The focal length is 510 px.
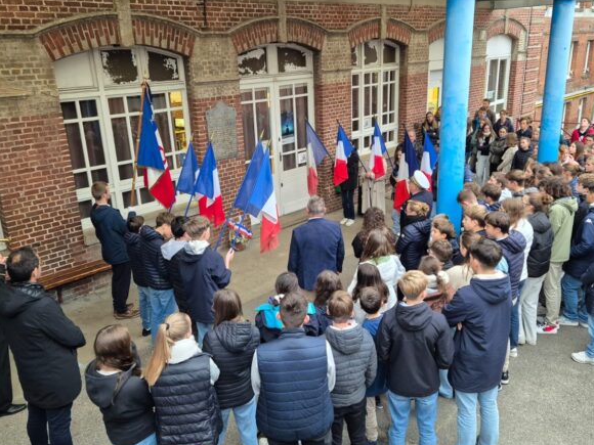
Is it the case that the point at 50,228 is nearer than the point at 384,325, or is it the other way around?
the point at 384,325

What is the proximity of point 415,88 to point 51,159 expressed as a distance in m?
8.19

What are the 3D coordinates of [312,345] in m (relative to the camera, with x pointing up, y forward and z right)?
(-0.76, 3.16, 0.10)

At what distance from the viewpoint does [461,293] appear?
3659mm

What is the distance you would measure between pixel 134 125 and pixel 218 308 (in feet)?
16.4

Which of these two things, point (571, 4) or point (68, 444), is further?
point (571, 4)

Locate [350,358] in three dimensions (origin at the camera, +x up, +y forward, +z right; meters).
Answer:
(-0.91, 3.40, 0.36)

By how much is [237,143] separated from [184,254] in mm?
4032

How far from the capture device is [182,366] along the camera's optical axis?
3155mm

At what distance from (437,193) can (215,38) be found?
418 cm

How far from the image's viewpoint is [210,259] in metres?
4.82

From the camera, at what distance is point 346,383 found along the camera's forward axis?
3.43 m

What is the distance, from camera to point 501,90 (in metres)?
15.0

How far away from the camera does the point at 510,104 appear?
1514 cm

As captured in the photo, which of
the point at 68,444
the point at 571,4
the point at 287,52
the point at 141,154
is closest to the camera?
the point at 68,444

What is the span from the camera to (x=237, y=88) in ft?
27.3

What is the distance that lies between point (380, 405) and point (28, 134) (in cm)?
523

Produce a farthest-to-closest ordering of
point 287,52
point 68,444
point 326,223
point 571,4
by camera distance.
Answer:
point 287,52
point 571,4
point 326,223
point 68,444

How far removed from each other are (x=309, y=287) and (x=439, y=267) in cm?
179

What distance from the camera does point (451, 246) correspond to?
4572mm

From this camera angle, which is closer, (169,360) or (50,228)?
(169,360)

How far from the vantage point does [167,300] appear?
18.8 ft

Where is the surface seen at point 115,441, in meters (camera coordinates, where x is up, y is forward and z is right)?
(-1.39, 3.28, -1.15)
